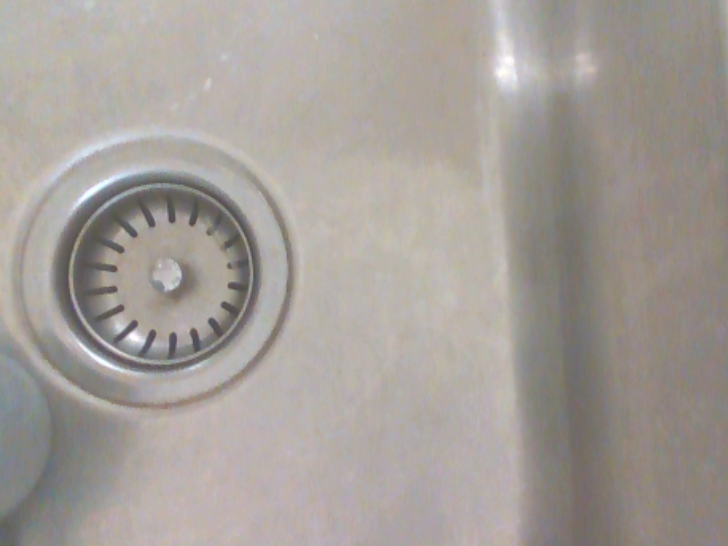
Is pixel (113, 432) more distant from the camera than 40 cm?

no

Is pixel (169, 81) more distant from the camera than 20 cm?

yes

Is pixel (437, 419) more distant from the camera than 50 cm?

no

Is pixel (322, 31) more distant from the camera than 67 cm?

no

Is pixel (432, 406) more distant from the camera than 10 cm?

yes

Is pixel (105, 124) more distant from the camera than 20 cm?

yes

